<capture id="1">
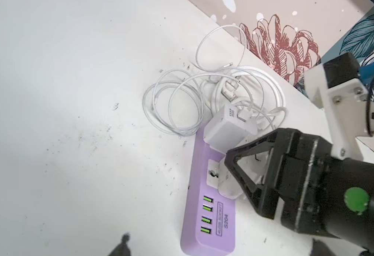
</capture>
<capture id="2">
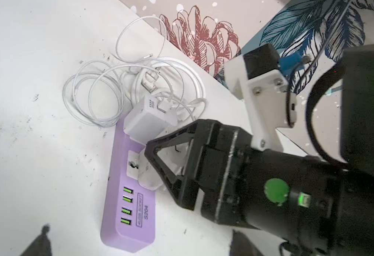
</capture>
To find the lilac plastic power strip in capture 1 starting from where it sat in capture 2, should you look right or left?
right
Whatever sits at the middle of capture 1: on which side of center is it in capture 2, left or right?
left
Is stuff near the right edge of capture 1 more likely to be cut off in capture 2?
no
